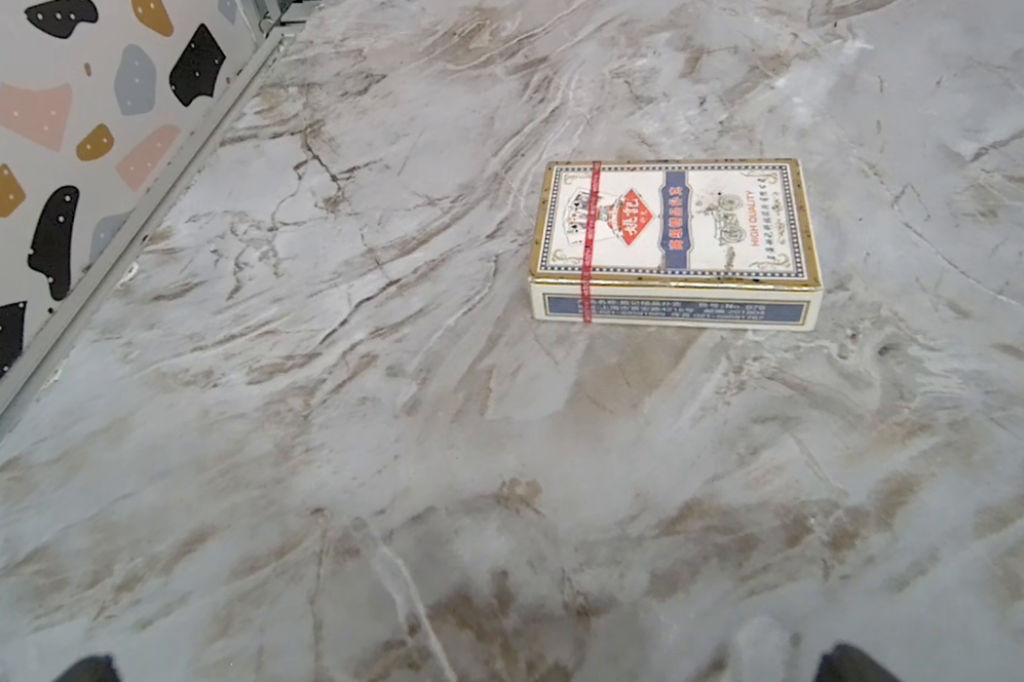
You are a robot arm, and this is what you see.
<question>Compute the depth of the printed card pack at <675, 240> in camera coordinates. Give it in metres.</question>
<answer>Its depth is about 0.224 metres.</answer>
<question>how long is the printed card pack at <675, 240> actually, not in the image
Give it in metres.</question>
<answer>It measures roughly 0.086 metres.</answer>
